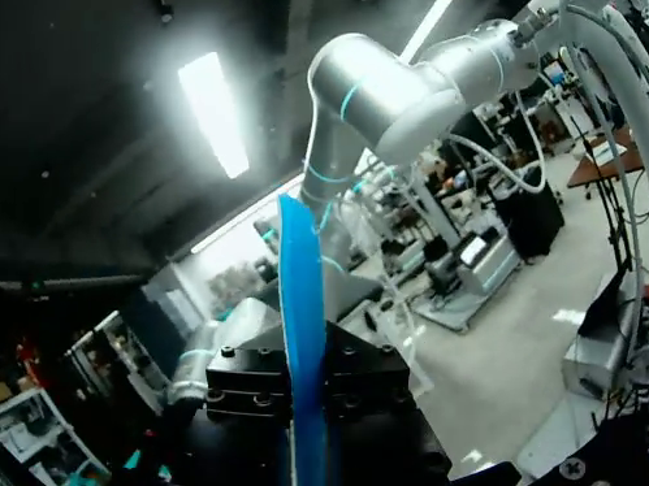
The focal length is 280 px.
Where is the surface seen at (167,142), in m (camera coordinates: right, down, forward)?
(-1.895, -1.202, 2.769)

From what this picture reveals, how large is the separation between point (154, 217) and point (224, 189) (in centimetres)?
142.6

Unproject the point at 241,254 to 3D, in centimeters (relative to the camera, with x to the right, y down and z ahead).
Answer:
(-154.8, 21.8, 498.0)

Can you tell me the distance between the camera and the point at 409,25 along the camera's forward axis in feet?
9.691

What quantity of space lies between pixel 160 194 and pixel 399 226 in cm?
368.4

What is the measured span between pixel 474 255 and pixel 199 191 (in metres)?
4.297

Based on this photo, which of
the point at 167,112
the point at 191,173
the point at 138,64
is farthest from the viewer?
the point at 191,173

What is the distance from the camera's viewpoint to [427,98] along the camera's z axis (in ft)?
0.882

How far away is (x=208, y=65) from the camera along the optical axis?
1589 mm

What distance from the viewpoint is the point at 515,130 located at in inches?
115.13

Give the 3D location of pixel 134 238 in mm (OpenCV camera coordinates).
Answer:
(-3480, -31, 4195)

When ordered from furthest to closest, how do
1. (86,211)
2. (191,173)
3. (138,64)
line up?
(191,173), (86,211), (138,64)

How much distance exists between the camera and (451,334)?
1661mm

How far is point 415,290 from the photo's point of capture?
2647mm

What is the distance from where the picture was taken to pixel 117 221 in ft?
11.208

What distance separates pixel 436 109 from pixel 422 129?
0.100 feet

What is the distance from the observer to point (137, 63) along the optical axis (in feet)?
5.077

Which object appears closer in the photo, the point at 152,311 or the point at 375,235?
the point at 152,311

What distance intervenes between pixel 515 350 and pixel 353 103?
145.5cm

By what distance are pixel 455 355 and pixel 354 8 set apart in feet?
11.615

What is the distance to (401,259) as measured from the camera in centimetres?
320.1

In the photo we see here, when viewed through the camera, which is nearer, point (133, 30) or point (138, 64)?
point (133, 30)

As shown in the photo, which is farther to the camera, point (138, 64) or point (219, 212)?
point (219, 212)
